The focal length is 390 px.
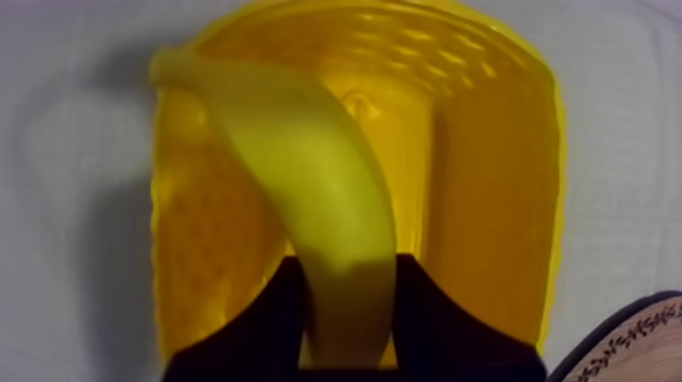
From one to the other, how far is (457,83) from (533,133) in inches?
2.46

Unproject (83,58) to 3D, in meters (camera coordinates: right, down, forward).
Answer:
(-0.214, -0.113, 0.261)

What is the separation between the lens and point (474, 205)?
228 millimetres

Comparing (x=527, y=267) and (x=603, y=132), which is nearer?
(x=527, y=267)

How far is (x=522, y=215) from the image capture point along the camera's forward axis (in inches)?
7.36

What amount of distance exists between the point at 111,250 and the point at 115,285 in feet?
0.091

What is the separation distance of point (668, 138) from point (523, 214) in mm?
256

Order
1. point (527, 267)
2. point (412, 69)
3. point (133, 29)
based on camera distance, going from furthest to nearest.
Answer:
point (133, 29) > point (412, 69) > point (527, 267)

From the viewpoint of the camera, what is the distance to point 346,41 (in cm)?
20.9

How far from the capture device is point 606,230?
0.923 ft

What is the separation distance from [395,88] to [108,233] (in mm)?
235

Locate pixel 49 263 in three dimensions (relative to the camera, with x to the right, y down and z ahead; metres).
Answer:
(-0.250, 0.059, 0.264)

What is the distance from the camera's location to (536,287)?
17.1 centimetres

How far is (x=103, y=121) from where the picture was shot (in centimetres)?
26.4

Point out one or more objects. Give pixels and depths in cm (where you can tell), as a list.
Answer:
- basket [487,203]: 21.6 cm
- banana [304,173]

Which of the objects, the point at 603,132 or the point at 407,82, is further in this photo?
the point at 603,132

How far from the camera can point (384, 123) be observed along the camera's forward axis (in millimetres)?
258

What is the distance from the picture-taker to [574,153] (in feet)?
0.926
